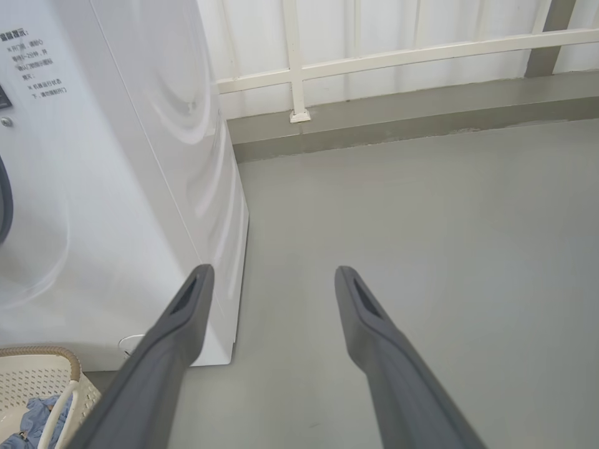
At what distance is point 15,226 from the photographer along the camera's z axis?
308 millimetres

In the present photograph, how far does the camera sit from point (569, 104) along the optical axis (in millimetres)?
970

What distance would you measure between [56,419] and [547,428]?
590mm

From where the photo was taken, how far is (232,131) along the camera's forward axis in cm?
107.5

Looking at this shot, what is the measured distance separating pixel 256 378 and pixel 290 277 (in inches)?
8.33

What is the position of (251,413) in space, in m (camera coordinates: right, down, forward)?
(-0.070, 0.277, 0.442)

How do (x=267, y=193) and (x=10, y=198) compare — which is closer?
(x=10, y=198)

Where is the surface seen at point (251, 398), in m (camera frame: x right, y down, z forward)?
(-0.072, 0.265, 0.459)

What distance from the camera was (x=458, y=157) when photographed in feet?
2.926

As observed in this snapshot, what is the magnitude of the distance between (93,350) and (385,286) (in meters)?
0.507

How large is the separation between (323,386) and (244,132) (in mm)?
848

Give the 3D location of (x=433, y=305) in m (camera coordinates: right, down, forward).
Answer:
(0.228, 0.139, 0.549)

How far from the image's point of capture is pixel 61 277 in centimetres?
33.2

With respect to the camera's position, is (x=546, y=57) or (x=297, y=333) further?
(x=546, y=57)

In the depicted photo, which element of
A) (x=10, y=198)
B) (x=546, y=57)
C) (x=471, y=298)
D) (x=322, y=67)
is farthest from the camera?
(x=546, y=57)

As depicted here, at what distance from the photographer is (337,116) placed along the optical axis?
3.524 ft

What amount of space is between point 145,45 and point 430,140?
2.919 feet

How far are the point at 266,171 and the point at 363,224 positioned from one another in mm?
396

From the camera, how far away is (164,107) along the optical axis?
1.081 ft

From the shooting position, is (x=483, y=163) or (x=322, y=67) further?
(x=322, y=67)

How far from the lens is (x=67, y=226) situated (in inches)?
11.45

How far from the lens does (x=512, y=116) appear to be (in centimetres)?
98.8

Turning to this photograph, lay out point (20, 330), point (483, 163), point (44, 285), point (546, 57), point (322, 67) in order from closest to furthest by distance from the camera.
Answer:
1. point (44, 285)
2. point (20, 330)
3. point (483, 163)
4. point (322, 67)
5. point (546, 57)
